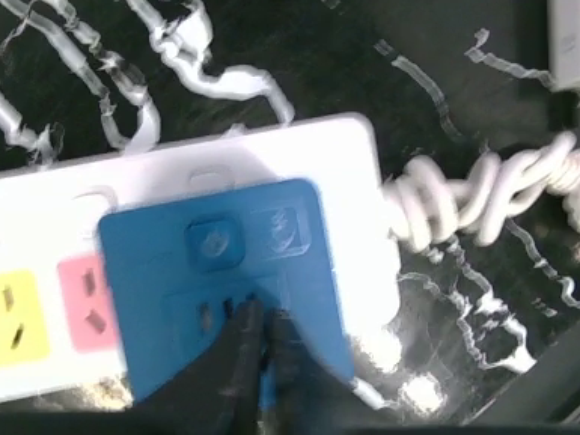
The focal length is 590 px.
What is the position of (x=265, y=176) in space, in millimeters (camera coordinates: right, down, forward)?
(-9, -14, 210)

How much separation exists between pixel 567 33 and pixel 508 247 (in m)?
0.09

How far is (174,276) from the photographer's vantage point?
145mm

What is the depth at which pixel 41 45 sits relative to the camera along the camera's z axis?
0.757 feet

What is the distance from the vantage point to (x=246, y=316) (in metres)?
0.13

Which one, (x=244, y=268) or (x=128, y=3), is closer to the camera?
(x=244, y=268)

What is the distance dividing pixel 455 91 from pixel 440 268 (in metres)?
0.07

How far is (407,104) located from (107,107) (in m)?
0.12

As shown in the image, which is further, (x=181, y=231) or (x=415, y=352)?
(x=415, y=352)

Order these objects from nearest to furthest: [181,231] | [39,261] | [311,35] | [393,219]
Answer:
[181,231], [39,261], [393,219], [311,35]

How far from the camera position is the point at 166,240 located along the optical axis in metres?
0.15

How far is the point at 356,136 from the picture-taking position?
215 mm

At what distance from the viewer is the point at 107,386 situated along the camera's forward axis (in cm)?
23.2

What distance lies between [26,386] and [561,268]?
221 millimetres

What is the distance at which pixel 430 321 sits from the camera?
0.818 feet

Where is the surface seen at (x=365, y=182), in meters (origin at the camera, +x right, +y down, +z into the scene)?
(0.027, -0.012, 0.217)

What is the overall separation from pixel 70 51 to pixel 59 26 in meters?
0.01

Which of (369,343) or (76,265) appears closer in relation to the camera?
(76,265)

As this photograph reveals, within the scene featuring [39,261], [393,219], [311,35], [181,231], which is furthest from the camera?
[311,35]

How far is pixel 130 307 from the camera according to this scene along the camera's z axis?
0.14 m

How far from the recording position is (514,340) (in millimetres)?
254

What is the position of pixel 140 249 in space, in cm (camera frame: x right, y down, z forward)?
(-3.7, 0.8, 14.6)

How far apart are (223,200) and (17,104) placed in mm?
129
